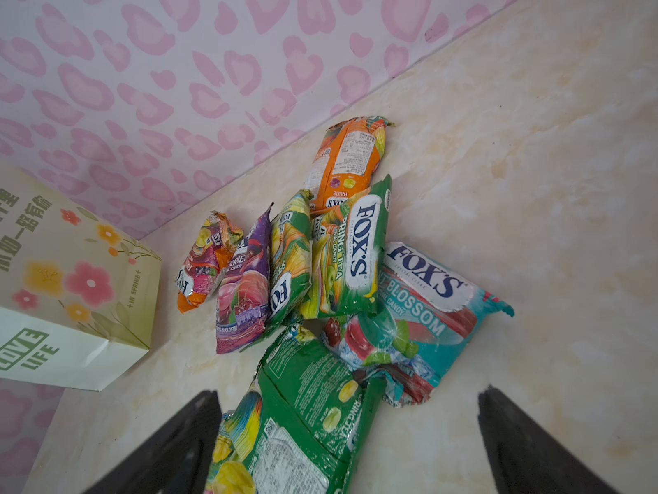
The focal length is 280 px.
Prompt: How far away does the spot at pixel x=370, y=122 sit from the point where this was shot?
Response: From where the picture was taken, the spot at pixel x=370, y=122 is about 363 mm away.

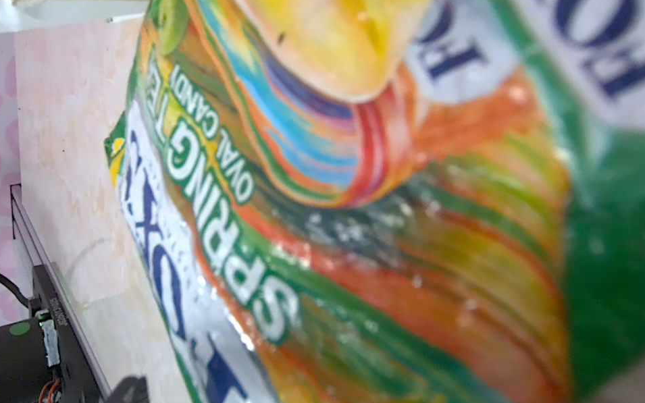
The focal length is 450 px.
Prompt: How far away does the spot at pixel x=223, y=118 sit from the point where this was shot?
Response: From where the picture was taken, the spot at pixel x=223, y=118 is about 80 mm away.

